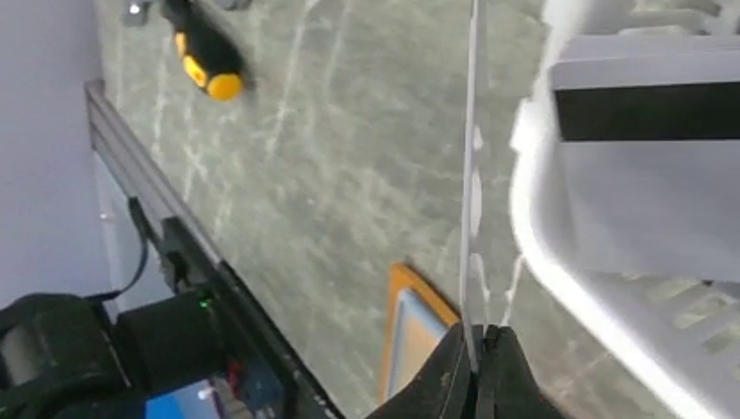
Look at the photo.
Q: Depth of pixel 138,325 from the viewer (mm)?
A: 534 millimeters.
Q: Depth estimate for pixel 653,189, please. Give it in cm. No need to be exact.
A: 17 centimeters.
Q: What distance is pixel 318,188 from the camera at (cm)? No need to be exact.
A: 40 centimeters.
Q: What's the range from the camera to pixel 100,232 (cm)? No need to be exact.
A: 85 centimeters.
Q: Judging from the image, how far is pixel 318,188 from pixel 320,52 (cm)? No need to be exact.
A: 7 centimeters.
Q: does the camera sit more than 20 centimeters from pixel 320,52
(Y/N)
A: Y.
